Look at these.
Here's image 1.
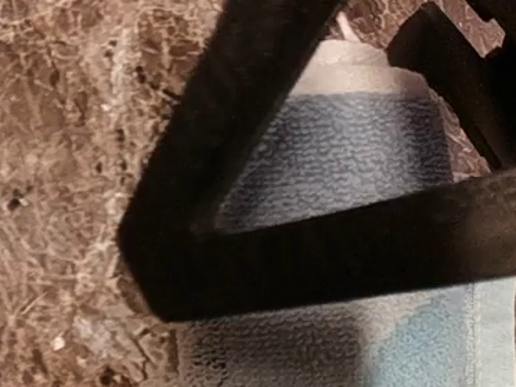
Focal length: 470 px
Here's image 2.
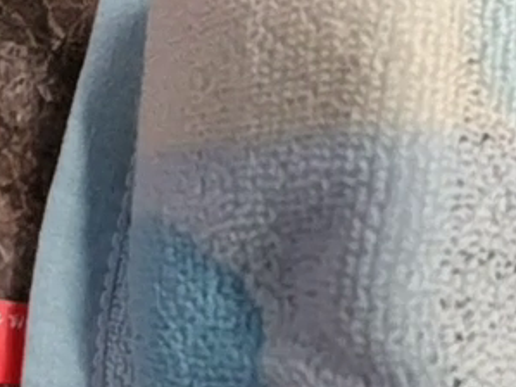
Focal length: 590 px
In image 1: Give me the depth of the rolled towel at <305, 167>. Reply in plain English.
The camera's distance to the rolled towel at <305, 167> comes out to 9.8 centimeters.

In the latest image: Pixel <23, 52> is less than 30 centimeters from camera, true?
yes

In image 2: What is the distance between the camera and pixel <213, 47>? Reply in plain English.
Pixel <213, 47> appears at a camera distance of 7.1 centimeters.

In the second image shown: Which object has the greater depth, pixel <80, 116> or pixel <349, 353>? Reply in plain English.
Of pixel <80, 116> and pixel <349, 353>, the more distant from the viewpoint is pixel <80, 116>.

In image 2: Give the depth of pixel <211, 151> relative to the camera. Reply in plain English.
The depth at pixel <211, 151> is 7.2 centimeters.

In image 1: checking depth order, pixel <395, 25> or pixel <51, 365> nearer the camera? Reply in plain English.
Of pixel <395, 25> and pixel <51, 365>, the shallower in depth is pixel <51, 365>.

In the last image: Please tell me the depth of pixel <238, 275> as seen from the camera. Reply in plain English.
In camera coordinates, pixel <238, 275> has a depth of 7.0 centimeters.

